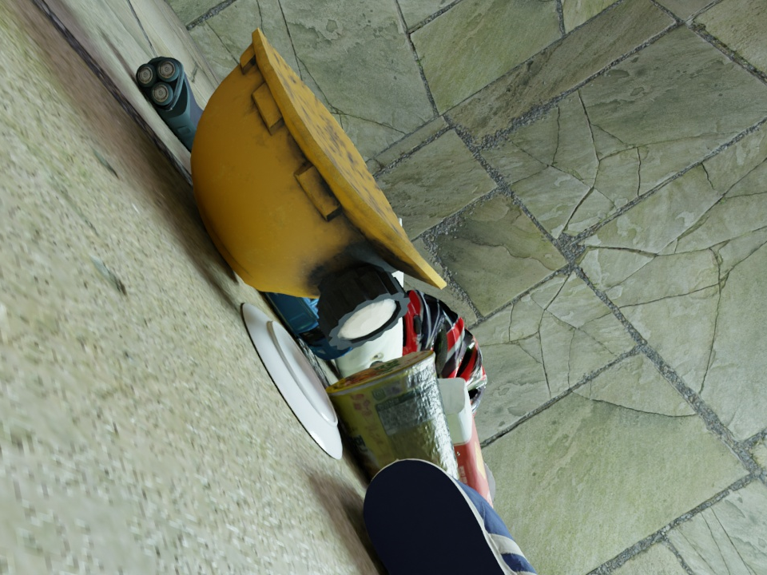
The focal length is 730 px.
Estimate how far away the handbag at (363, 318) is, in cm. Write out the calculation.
Opposite edges: (401, 272), (341, 376)
Real size: about 13.0 cm
Apparent size = sqrt((401 - 341)^2 + (376 - 272)^2) = 120 px
Depth = focal length * real size / apparent size = 730 * 13.0 / 120 = 79.1 cm
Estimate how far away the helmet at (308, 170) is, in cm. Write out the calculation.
Opposite edges: (259, 30), (428, 284)
Real size: about 24.2 cm
Apparent size = sqrt((428 - 259)^2 + (284 - 30)^2) = 305 px
Depth = focal length * real size / apparent size = 730 * 24.2 / 305 = 57.9 cm
